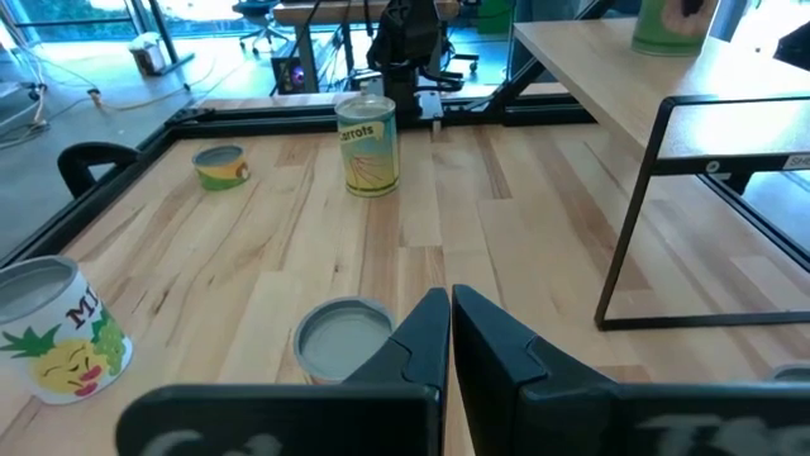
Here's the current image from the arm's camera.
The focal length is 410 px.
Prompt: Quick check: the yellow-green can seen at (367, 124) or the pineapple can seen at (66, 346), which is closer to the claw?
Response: The pineapple can.

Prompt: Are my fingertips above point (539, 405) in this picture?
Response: Yes.

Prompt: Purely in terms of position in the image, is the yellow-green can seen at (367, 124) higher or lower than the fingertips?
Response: Higher.

